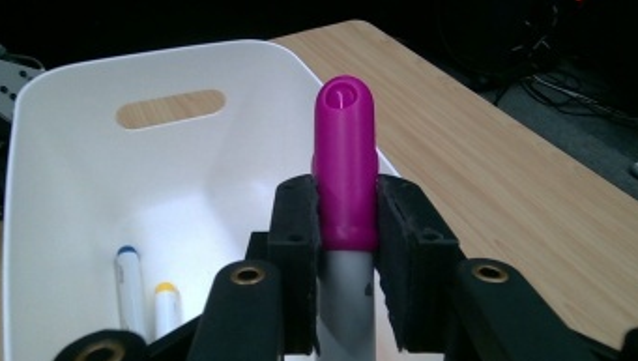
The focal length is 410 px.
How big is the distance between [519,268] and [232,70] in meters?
0.30

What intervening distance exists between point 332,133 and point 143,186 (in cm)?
28.1

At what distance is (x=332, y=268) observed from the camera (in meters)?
0.09

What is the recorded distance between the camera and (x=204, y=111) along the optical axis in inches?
18.59

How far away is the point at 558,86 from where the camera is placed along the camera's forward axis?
182.5 centimetres

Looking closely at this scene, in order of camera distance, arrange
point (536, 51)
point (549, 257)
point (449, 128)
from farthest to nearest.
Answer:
point (536, 51) → point (449, 128) → point (549, 257)

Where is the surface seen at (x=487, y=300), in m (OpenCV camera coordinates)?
(0.026, 0.019, 0.063)

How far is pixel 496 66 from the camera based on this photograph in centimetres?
163.2

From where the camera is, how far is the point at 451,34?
1.60 metres

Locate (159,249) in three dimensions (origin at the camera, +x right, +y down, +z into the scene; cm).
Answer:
(-13.2, 5.7, 33.3)

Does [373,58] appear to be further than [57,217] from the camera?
Yes

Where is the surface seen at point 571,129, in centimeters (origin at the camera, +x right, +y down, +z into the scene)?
(102.1, -20.4, 165.3)

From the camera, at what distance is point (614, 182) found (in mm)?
1457

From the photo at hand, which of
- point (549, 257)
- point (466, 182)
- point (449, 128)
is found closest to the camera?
point (549, 257)

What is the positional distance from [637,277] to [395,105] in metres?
0.30

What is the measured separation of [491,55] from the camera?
1603 mm

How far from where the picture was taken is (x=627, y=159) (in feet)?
5.10

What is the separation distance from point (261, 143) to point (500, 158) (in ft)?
0.92

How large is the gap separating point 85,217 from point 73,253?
5.2 cm

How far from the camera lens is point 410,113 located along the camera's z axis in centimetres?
51.0

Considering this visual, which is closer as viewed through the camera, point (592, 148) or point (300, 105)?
point (300, 105)

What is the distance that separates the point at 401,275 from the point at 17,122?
0.23 meters

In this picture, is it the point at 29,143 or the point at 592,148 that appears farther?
the point at 592,148
